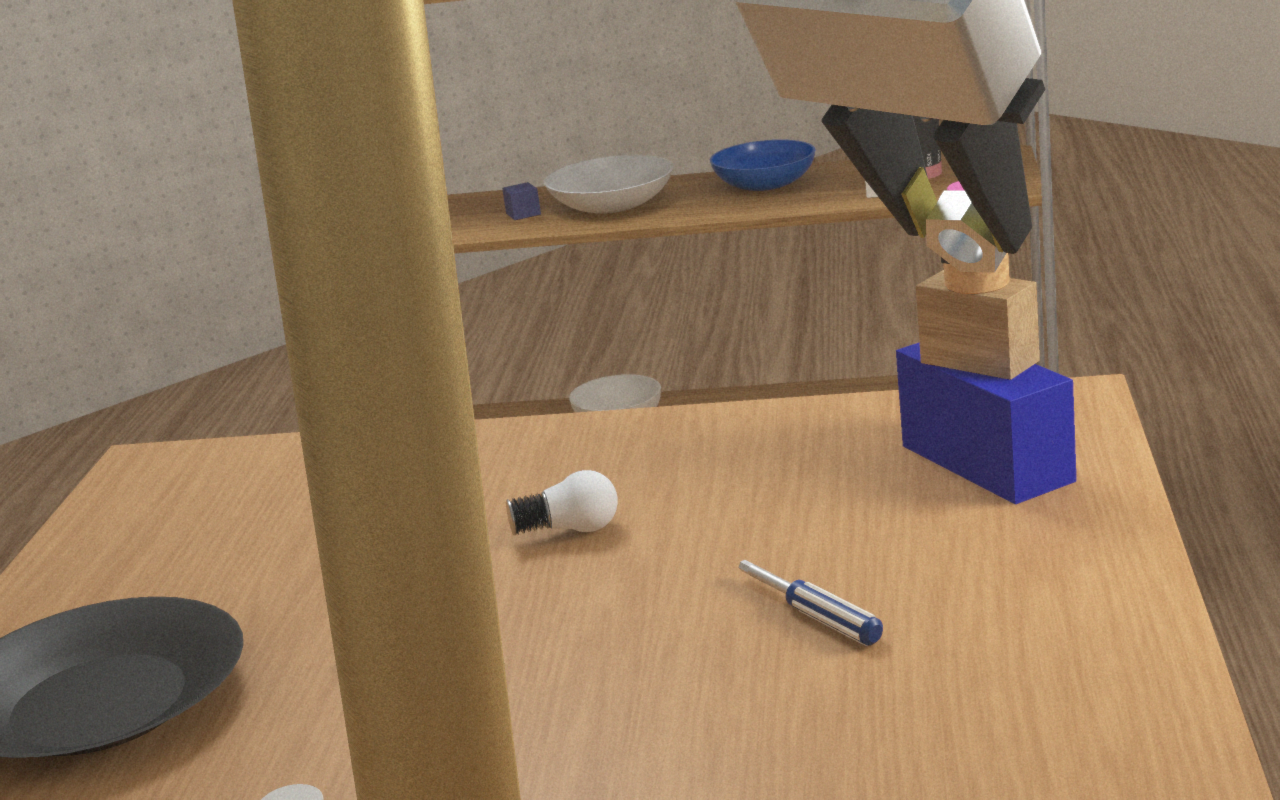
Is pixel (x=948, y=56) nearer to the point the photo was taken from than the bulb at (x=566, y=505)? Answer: yes
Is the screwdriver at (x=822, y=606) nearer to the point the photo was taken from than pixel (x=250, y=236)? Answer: yes
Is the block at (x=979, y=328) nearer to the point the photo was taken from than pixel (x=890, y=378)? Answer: yes
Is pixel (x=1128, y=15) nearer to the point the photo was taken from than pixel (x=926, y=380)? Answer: no
